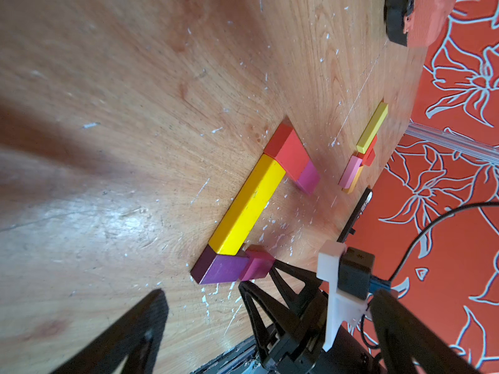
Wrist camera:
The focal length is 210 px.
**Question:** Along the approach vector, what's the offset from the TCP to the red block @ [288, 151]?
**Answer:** The red block @ [288, 151] is 11.9 cm ahead.

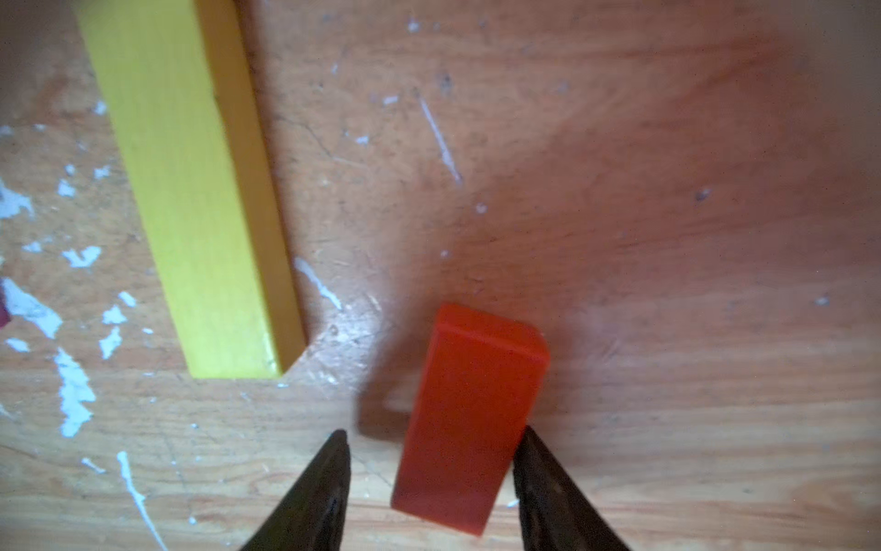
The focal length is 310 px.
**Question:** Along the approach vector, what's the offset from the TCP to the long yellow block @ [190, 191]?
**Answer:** The long yellow block @ [190, 191] is 1.3 cm ahead.

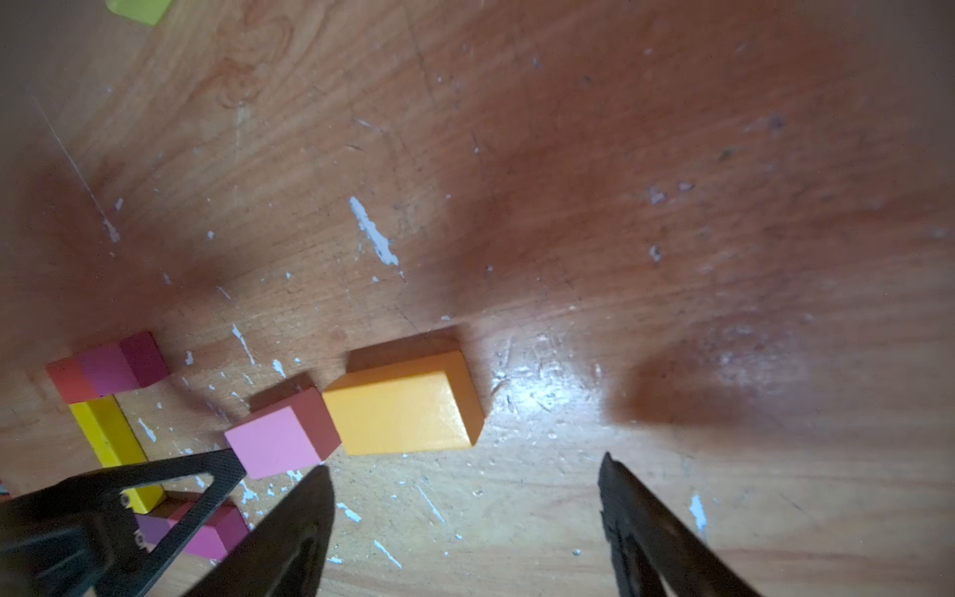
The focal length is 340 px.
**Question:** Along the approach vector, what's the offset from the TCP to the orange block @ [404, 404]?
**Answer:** The orange block @ [404, 404] is 2.9 cm ahead.

